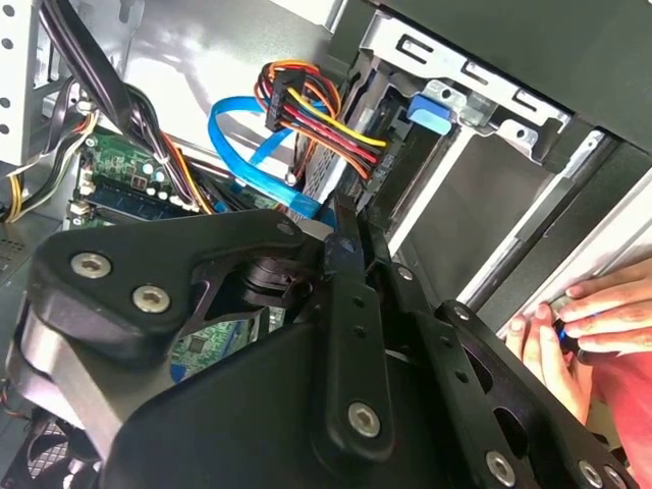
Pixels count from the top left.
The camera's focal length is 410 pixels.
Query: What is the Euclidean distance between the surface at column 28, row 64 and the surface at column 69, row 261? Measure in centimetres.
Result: 10.6 centimetres
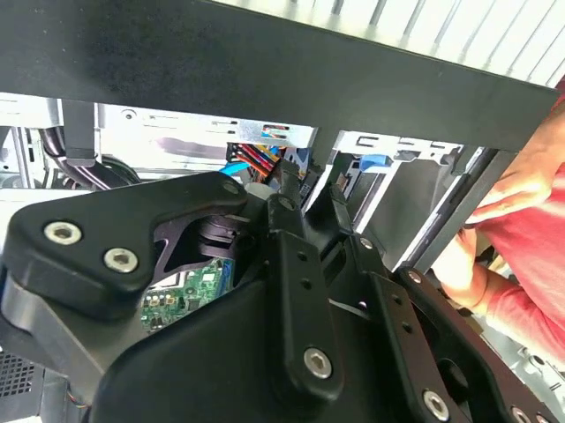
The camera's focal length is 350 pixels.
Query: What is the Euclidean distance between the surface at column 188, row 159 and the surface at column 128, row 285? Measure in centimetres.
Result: 28.0 centimetres
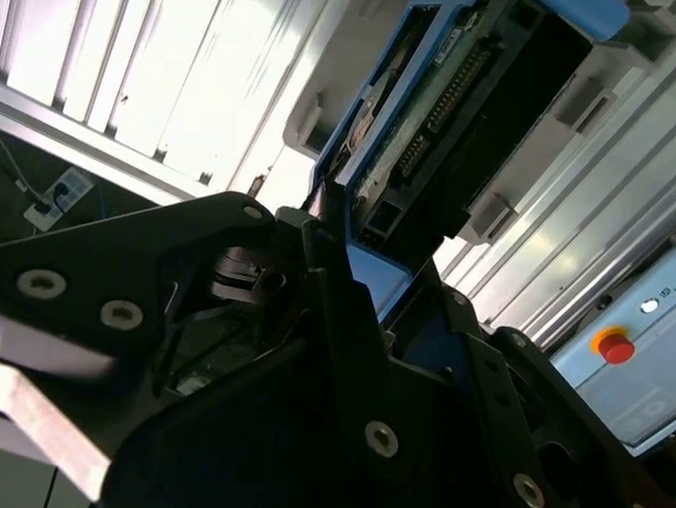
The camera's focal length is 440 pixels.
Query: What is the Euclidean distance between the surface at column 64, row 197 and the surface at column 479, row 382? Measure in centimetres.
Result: 140.2 centimetres
